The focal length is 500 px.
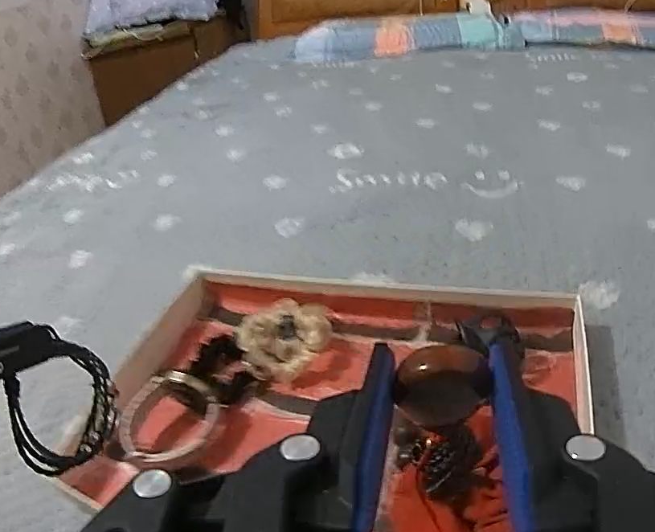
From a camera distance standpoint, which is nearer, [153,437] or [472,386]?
[472,386]

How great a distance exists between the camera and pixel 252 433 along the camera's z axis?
330 millimetres

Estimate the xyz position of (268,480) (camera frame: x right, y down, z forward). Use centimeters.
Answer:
(-1.1, 3.4, 7.4)

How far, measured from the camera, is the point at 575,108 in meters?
0.763

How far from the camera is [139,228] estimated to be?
2.074 feet

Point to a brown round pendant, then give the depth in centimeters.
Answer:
(442, 380), 11.5 centimeters

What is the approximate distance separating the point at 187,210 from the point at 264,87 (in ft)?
2.046

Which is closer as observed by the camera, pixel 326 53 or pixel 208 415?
pixel 208 415

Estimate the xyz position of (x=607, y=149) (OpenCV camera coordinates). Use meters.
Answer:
(0.391, -0.164, 0.605)

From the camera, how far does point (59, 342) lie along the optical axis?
223 millimetres

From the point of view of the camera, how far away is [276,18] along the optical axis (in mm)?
1737

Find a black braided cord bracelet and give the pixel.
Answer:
[60, 404]

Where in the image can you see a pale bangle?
[157, 428]

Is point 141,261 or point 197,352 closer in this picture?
point 197,352

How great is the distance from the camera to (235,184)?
0.704 meters

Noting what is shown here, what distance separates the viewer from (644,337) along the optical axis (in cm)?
32.0

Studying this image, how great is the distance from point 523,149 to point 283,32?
1.385 meters

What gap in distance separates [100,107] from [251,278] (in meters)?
1.927

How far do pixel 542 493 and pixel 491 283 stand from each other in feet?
1.201

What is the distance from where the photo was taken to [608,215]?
1.532 ft
